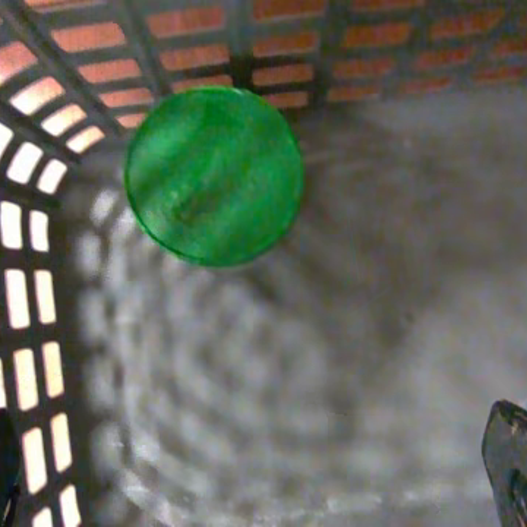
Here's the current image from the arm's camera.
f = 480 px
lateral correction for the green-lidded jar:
left 14mm
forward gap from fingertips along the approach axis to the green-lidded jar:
94mm
